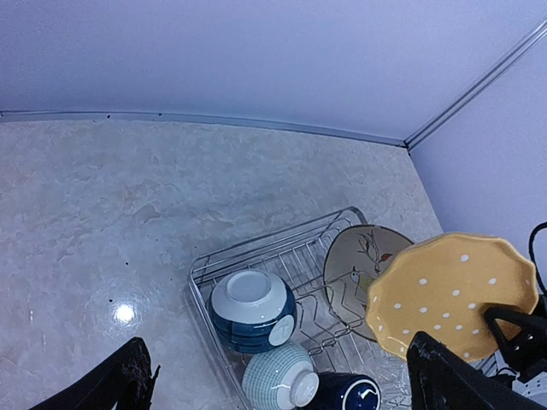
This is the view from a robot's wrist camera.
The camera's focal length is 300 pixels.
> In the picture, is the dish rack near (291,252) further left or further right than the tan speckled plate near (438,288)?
Left
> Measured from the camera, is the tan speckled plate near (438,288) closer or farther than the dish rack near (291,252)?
Closer
